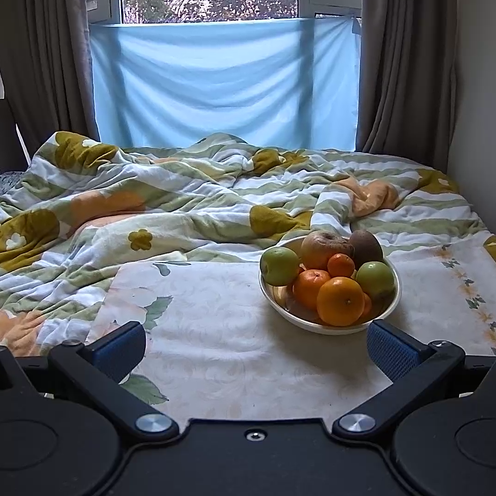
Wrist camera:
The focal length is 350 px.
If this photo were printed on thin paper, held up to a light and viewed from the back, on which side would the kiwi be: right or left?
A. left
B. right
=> A
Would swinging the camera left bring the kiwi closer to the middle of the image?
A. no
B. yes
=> A
